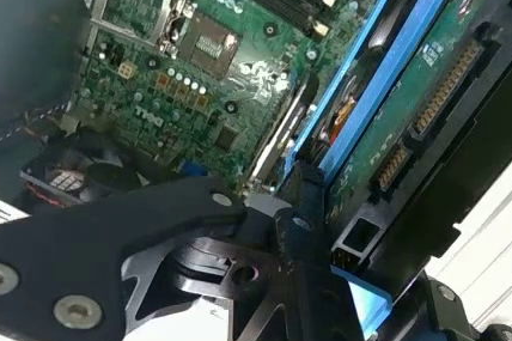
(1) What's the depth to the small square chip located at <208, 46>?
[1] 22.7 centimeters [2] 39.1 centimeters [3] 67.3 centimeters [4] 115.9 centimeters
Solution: [2] 39.1 centimeters
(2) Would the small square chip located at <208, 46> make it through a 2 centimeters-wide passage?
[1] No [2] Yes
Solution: [1] No
